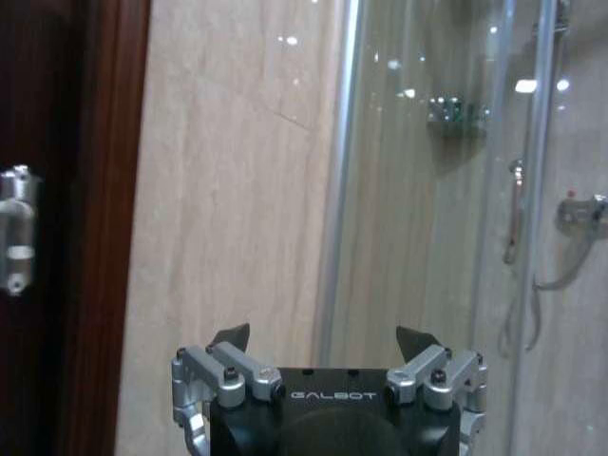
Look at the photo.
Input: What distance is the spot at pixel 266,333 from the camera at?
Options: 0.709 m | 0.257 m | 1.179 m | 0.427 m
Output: 0.709 m
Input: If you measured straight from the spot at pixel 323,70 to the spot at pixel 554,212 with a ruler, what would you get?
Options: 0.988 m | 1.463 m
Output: 0.988 m
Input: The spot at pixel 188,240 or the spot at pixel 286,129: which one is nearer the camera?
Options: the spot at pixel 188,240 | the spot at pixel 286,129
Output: the spot at pixel 188,240
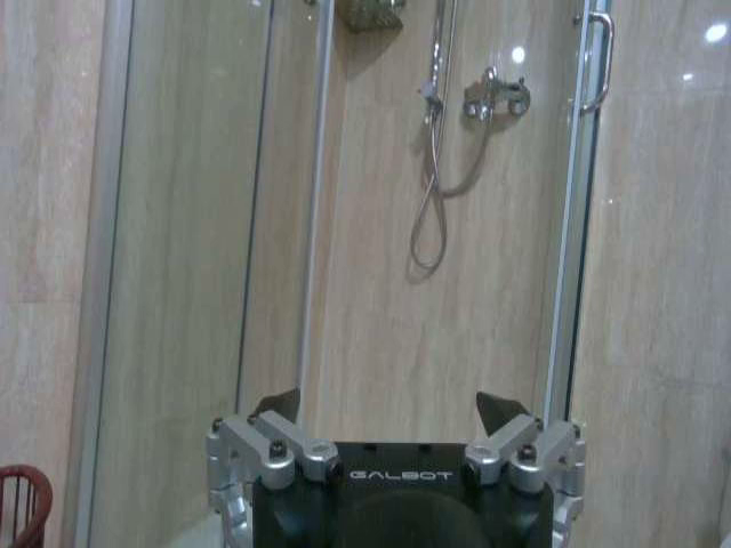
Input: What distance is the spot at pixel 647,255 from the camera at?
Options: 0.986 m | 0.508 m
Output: 0.986 m
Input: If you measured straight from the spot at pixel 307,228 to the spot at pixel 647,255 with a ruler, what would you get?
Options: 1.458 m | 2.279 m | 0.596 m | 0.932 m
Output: 0.932 m
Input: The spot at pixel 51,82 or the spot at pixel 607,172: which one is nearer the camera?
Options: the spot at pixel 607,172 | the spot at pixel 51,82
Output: the spot at pixel 51,82
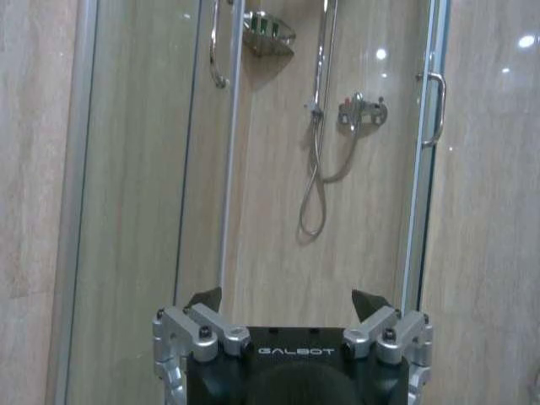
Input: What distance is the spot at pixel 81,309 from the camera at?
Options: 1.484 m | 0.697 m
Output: 0.697 m
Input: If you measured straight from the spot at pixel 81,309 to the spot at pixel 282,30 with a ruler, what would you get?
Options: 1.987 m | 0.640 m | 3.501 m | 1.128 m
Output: 1.128 m
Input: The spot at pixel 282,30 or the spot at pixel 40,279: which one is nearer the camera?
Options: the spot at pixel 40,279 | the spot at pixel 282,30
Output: the spot at pixel 40,279
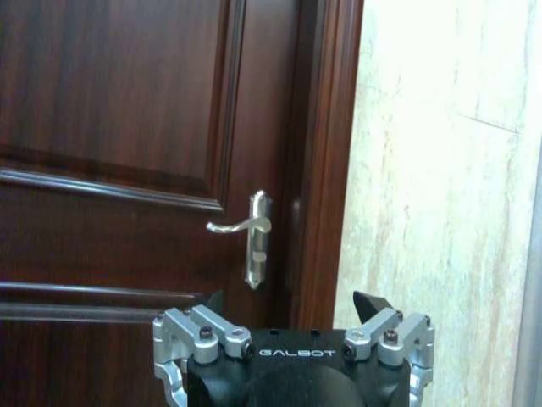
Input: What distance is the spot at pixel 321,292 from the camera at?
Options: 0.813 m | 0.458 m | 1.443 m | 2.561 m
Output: 0.458 m
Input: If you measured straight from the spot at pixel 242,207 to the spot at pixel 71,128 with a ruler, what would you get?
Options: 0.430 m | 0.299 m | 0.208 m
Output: 0.299 m
